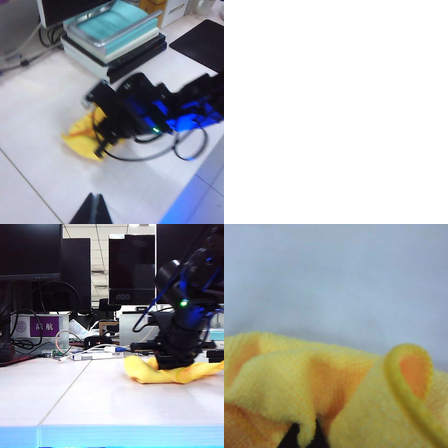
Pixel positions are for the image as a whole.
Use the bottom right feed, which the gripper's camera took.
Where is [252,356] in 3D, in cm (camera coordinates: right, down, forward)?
(-4.2, 1.1, 10.6)

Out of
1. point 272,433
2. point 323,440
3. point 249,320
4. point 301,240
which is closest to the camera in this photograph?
point 323,440

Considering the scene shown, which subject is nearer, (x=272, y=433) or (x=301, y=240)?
(x=272, y=433)

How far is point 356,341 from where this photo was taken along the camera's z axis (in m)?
0.12

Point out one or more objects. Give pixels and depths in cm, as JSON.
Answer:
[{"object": "yellow cloth", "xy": [291, 373], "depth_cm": 9.3}]

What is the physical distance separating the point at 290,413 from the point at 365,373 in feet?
0.13

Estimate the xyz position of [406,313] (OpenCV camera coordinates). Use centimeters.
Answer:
(4.1, -1.3, 12.8)

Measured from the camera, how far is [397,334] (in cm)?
12.3

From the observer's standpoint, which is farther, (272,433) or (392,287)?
(392,287)

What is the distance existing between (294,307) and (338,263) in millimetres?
42

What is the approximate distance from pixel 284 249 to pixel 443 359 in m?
0.12

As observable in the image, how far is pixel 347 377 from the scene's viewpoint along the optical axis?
0.10m

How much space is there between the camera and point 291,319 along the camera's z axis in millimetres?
123

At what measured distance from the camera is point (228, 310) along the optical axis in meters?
0.12

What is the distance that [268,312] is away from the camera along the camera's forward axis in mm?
124

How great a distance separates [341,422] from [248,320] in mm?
77

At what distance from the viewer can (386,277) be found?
13.6 cm

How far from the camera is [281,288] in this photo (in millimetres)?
130
